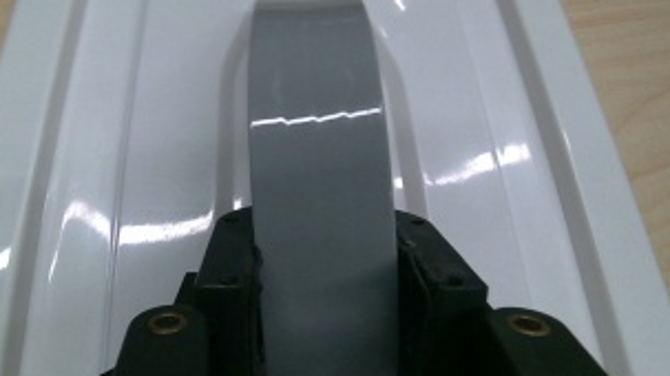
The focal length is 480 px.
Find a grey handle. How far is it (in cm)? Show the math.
Location: (321, 169)
Endpoints: (252, 227), (393, 221)
Size in pixels = √((393 - 252)² + (227 - 221)²) = 141 px
True size ≈ 2.4 cm
Distance = focal length · true size / size in pixels = 480 · 2.4 / 141 = 8.2 cm
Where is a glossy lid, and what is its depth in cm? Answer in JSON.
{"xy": [120, 127], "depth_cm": 13.6}
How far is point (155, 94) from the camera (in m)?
0.142
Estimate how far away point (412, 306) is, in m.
0.078
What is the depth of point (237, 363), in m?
0.075
